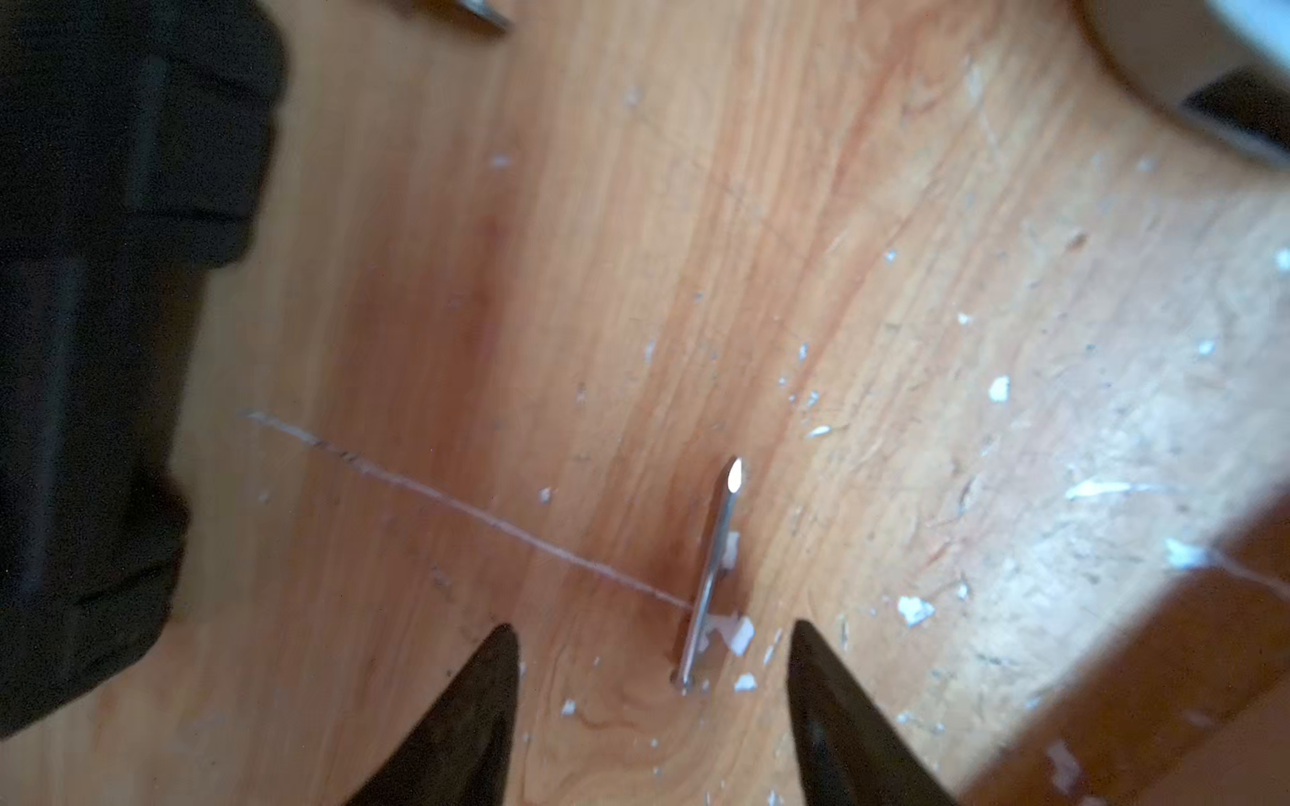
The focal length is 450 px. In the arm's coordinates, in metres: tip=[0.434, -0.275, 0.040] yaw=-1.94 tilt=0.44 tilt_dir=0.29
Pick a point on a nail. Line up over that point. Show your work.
Nail: at (712, 573)
Where the gripper would land: (680, 580)
Gap right in the image ≈ 0.008 m
Gap up in the image ≈ 0.003 m
Image right, in the arm's axes = (cos(yaw), sin(yaw)) = (cos(-1.94), sin(-1.94)) = (-0.361, -0.933)
Image up, in the arm's axes = (-sin(yaw), cos(yaw)) = (0.933, -0.361)
Move = gap right × image right + gap up × image up = 0.008 × (-0.361, -0.933) + 0.003 × (0.933, -0.361) = (0.000, -0.009) m
Target = tip + move = (0.434, -0.275) + (0.000, -0.009) = (0.434, -0.284) m
Distance to move = √(0.000² + (-0.009)²) = 0.009 m
Lined up to begin with (within 0.02 m)? 0.009 < 0.02, so yes
